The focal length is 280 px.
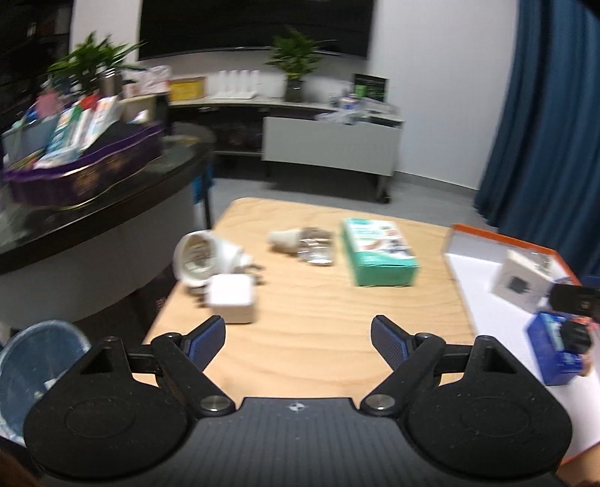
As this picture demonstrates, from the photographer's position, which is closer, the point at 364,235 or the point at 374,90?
the point at 364,235

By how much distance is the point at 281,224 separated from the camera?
1.278ft

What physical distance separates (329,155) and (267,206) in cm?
85.3

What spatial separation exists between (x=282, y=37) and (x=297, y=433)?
5.422 feet

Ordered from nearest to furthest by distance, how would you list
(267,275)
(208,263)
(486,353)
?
1. (486,353)
2. (208,263)
3. (267,275)

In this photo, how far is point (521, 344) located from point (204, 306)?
34.4 cm

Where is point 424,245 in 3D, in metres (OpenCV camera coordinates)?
(0.180, -0.015, 0.378)

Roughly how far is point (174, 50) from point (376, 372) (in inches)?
72.31

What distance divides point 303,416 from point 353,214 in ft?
1.314

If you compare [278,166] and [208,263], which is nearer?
[208,263]

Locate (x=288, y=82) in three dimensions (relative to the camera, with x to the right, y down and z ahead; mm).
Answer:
(-53, -855, 1188)

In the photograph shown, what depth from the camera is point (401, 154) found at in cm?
157.6

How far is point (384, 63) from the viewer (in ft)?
4.109

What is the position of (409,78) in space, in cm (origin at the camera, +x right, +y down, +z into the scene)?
(62.8, -101.6, 128.1)

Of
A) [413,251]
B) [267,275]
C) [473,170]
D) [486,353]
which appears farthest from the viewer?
[473,170]

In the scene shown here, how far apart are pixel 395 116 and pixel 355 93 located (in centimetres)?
26.0

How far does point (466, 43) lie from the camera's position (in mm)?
1053

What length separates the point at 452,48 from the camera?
3.607 feet

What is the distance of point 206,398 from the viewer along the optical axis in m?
0.061

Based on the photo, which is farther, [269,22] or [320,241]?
[269,22]

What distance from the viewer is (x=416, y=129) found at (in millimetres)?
1465

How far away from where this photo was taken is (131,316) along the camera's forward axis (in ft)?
1.606

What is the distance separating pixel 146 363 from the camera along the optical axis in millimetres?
88
